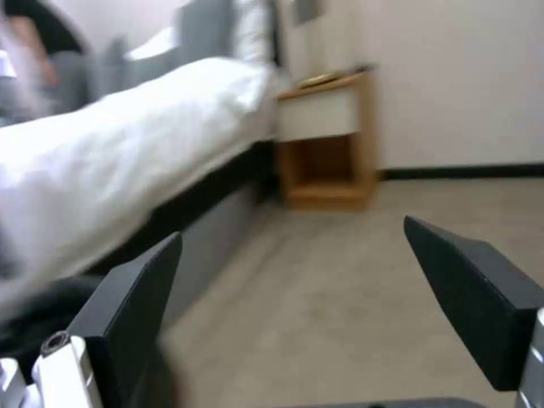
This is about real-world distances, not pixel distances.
range pixel (x=452, y=148) to pixel (x=494, y=73)	26 centimetres
est. distance pixel (x=218, y=224) to pixel (x=234, y=178)	17 centimetres
depth offset pixel (x=290, y=43) relative to pixel (x=234, y=178)	31 centimetres
pixel (x=218, y=224) depth from viewpoint	112 centimetres
depth of pixel (x=468, y=139)	121 centimetres
